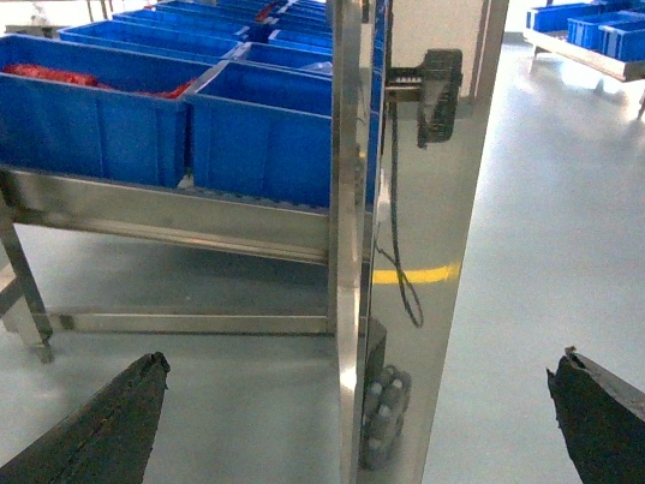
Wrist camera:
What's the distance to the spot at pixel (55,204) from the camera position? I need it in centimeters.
86.0 cm.
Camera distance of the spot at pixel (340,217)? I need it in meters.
0.742 m.
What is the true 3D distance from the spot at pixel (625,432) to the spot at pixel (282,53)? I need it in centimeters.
152.8 cm.
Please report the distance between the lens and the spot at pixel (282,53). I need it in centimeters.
147.3 cm.
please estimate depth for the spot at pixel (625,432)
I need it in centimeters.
7.8 cm.
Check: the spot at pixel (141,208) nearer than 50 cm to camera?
No.
